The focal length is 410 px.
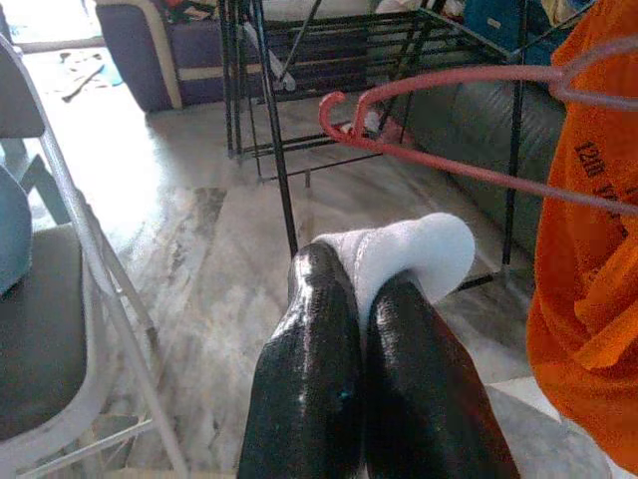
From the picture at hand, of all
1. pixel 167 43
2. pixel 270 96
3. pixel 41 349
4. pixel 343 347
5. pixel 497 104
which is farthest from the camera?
pixel 167 43

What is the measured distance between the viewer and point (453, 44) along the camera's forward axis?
1009mm

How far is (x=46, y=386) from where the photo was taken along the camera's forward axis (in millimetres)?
421

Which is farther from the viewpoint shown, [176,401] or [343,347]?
[176,401]

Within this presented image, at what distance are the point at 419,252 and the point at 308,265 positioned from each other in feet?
0.074

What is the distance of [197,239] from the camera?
1.095m

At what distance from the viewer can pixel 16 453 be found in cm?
38.8

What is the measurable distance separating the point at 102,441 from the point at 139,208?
733mm

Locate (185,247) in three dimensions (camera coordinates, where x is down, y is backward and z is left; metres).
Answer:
(0.024, -1.073, 0.363)

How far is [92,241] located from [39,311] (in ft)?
0.344

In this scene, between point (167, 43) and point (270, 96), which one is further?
point (167, 43)

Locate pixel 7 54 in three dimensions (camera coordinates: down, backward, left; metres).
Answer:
(-0.212, -0.464, 0.362)

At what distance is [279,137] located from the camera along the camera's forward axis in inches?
27.88

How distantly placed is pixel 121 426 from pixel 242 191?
2.344 feet

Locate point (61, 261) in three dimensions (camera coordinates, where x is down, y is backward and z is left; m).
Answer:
(0.031, -0.550, 0.358)

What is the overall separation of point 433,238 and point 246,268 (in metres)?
0.968

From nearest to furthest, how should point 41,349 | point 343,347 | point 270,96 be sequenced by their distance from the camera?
1. point 343,347
2. point 41,349
3. point 270,96

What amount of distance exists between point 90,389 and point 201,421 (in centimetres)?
37.8

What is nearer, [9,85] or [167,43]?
[9,85]

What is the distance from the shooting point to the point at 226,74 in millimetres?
1012

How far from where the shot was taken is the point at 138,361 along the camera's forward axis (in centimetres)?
58.6

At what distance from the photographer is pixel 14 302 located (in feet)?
1.633

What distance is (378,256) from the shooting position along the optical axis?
7.8 cm
